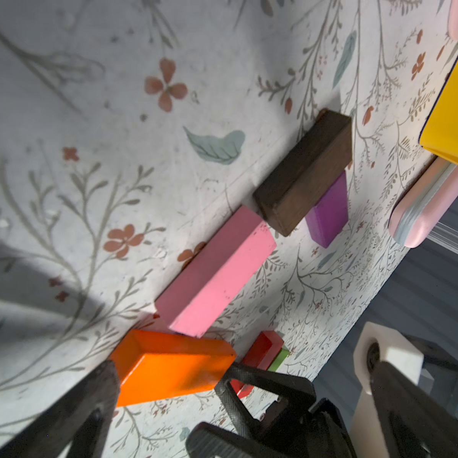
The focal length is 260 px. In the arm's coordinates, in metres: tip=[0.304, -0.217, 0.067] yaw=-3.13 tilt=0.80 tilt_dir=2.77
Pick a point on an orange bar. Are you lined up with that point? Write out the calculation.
Orange bar: pixel (167, 366)
Going straight down, the gripper lands at: (193, 310)
Gap right in the picture ≈ -0.018 m
Gap up in the picture ≈ -0.027 m
Picture right, in the arm's axes = (cos(yaw), sin(yaw)) = (cos(-3.13), sin(-3.13)) = (-1.000, -0.012)
Picture up, in the arm's axes = (-sin(yaw), cos(yaw)) = (0.012, -1.000)
Move = gap right × picture right + gap up × picture up = -0.018 × (-1.000, -0.012) + (-0.027) × (0.012, -1.000) = (0.018, 0.027) m
New position = tip + move = (0.304, -0.217) + (0.018, 0.027) = (0.322, -0.190) m
Length of the move = √(0.018² + 0.027²) = 0.032 m
Lined up (within 0.02 m)? 0.032 ≥ 0.02, so no
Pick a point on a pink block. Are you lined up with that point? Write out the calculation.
Pink block: pixel (192, 301)
Going straight down, the gripper lands at: (193, 310)
Gap right in the picture ≈ 0.001 m
Gap up in the picture ≈ 0.006 m
Picture right, in the arm's axes = (cos(yaw), sin(yaw)) = (cos(-3.13), sin(-3.13)) = (-1.000, -0.012)
Picture up, in the arm's axes = (-sin(yaw), cos(yaw)) = (0.012, -1.000)
Move = gap right × picture right + gap up × picture up = 0.001 × (-1.000, -0.012) + 0.006 × (0.012, -1.000) = (-0.001, -0.006) m
New position = tip + move = (0.304, -0.217) + (-0.001, -0.006) = (0.303, -0.223) m
Length of the move = √((-0.001)² + (-0.006)²) = 0.006 m
Lined up (within 0.02 m)? 0.006 < 0.02, so yes
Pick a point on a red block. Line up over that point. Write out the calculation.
Red block: pixel (266, 347)
Going straight down, the gripper lands at: (193, 310)
Gap right in the picture ≈ 0.057 m
Gap up in the picture ≈ -0.122 m
Picture right, in the arm's axes = (cos(yaw), sin(yaw)) = (cos(-3.13), sin(-3.13)) = (-1.000, -0.012)
Picture up, in the arm's axes = (-sin(yaw), cos(yaw)) = (0.012, -1.000)
Move = gap right × picture right + gap up × picture up = 0.057 × (-1.000, -0.012) + (-0.122) × (0.012, -1.000) = (-0.058, 0.121) m
New position = tip + move = (0.304, -0.217) + (-0.058, 0.121) = (0.246, -0.096) m
Length of the move = √((-0.058)² + 0.121²) = 0.134 m
Lined up already (within 0.02 m)? 0.134 ≥ 0.02, so no
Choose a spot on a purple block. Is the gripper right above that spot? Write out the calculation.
Purple block: pixel (328, 216)
Going straight down, the gripper lands at: (193, 310)
Gap right in the picture ≈ 0.102 m
Gap up in the picture ≈ -0.006 m, after correcting for the viewing angle (in raw pixels, the point is above the landing spot)
Picture right, in the arm's axes = (cos(yaw), sin(yaw)) = (cos(-3.13), sin(-3.13)) = (-1.000, -0.012)
Picture up, in the arm's axes = (-sin(yaw), cos(yaw)) = (0.012, -1.000)
Move = gap right × picture right + gap up × picture up = 0.102 × (-1.000, -0.012) + (-0.006) × (0.012, -1.000) = (-0.102, 0.005) m
New position = tip + move = (0.304, -0.217) + (-0.102, 0.005) = (0.202, -0.212) m
Length of the move = √((-0.102)² + 0.005²) = 0.102 m
Lined up (within 0.02 m)? 0.102 ≥ 0.02, so no
